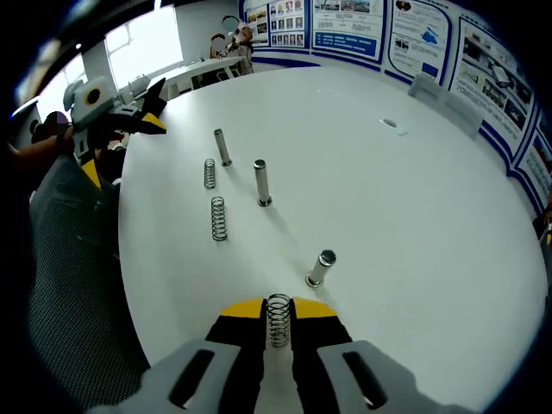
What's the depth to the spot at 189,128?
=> 13.8 inches
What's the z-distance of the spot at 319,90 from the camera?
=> 18.8 inches
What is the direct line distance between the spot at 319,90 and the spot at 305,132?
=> 12.2 inches
